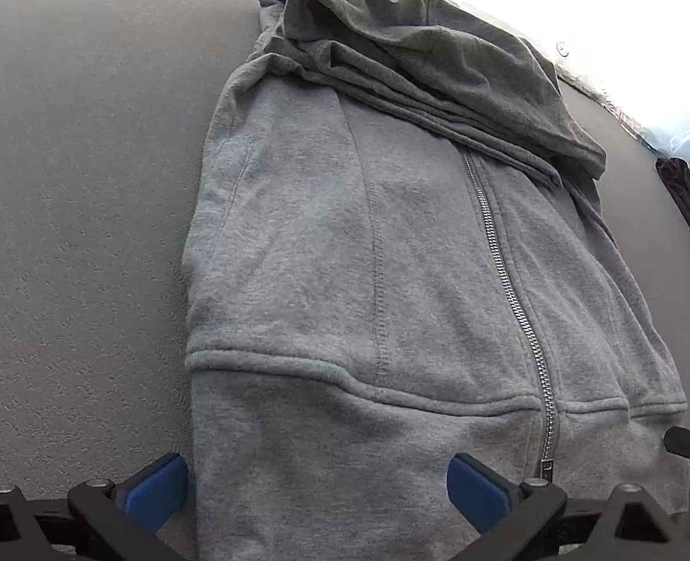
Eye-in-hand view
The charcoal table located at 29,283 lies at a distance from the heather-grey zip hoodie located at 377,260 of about 16.7 cm.
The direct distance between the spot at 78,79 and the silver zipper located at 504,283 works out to 32.0 cm.
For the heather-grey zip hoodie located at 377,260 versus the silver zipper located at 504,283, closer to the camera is the heather-grey zip hoodie.
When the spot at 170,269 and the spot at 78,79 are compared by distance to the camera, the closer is the spot at 170,269.
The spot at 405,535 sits 14.2 cm from the camera.
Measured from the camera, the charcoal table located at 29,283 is 16.5 cm away.
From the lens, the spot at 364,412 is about 15.3 cm away.
